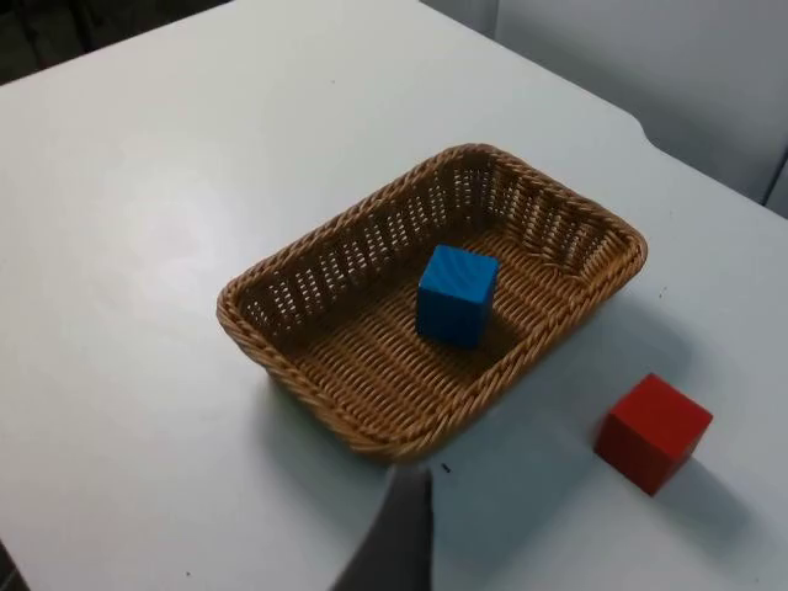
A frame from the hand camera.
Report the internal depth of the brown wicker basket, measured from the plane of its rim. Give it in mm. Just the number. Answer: 58
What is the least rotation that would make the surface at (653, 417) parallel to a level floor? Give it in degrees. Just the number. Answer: 0
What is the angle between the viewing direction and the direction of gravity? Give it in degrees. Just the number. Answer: 43
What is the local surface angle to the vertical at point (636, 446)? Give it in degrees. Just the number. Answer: 0
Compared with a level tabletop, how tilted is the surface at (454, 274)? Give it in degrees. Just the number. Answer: 1
